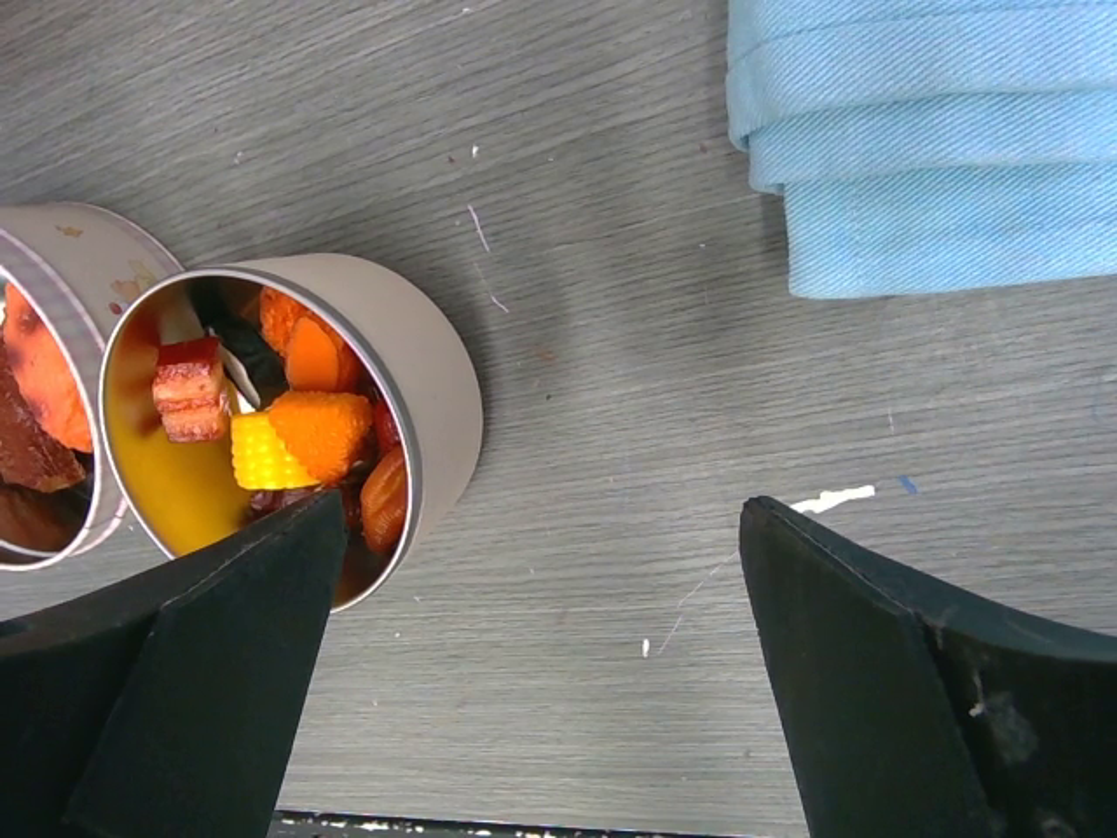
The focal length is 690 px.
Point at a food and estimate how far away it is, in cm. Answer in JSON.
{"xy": [187, 388], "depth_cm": 22.8}
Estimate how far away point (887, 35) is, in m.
0.151
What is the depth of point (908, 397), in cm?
21.6
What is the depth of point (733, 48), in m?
0.177
